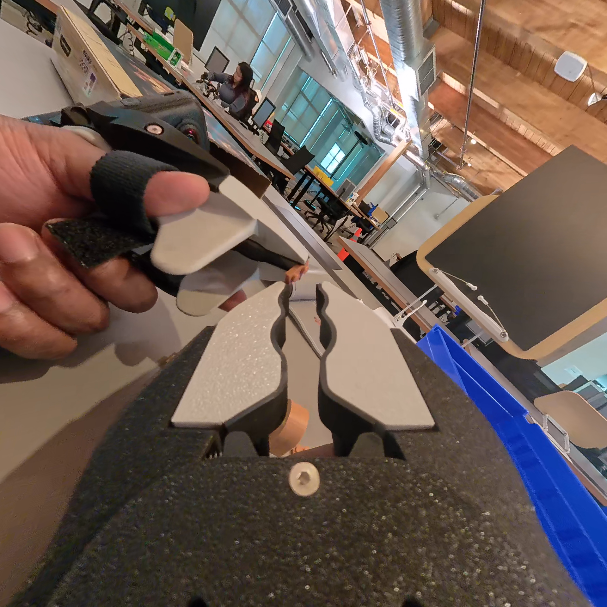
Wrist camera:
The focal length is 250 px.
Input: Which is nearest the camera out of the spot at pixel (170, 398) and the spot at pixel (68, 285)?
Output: the spot at pixel (170, 398)
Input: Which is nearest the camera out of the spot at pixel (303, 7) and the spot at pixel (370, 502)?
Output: the spot at pixel (370, 502)
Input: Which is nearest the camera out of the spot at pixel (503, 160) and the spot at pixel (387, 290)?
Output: the spot at pixel (387, 290)
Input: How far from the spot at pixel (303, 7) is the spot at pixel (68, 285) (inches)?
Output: 289.6in
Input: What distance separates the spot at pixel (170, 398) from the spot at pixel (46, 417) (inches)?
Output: 4.3in
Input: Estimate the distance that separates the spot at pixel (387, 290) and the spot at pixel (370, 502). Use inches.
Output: 70.4in
